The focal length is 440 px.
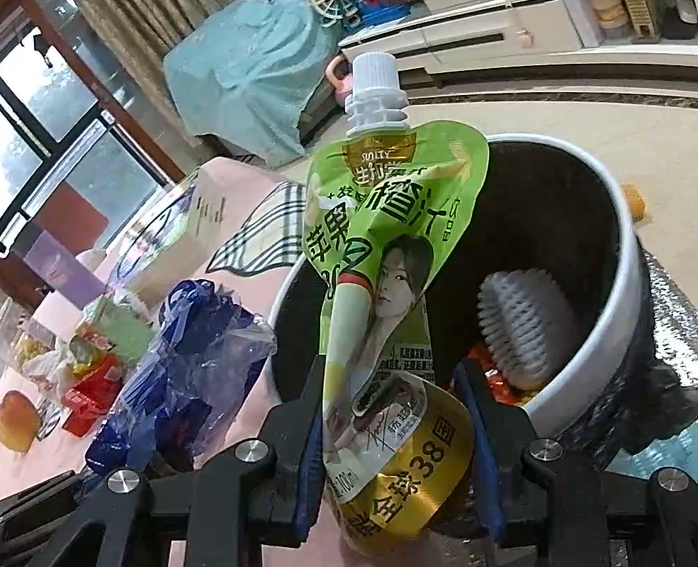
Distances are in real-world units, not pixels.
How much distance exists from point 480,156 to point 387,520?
9.3 centimetres

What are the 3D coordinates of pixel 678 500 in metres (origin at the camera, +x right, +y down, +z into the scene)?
(0.056, 0.040, 0.054)

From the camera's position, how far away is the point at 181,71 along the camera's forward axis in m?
2.109

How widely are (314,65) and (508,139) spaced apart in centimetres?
183.4

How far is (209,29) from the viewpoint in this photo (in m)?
2.127

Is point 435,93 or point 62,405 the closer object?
point 62,405

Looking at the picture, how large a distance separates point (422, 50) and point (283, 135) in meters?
0.756

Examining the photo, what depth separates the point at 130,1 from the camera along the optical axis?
2.036 meters

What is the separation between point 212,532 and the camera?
6.0 centimetres

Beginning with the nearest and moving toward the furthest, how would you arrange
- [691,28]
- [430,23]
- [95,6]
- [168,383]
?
[168,383] < [691,28] < [430,23] < [95,6]

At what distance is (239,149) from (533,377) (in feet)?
7.838

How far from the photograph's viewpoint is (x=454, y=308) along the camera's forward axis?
32.3 centimetres

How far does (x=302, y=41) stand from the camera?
1.748 m

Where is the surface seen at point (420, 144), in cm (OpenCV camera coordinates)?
(2.0, -3.9, 11.7)

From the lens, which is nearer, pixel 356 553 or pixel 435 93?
pixel 356 553

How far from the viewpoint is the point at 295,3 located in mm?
1726

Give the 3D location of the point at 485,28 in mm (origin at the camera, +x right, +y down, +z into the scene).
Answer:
(413, -799, 1152)

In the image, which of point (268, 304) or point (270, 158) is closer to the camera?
point (268, 304)

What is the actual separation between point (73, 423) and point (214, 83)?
1.999 meters

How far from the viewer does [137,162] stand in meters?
3.730

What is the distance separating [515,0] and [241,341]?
1.267 meters

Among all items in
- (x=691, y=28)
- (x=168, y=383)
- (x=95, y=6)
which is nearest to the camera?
(x=168, y=383)

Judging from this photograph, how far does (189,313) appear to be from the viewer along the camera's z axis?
0.567ft
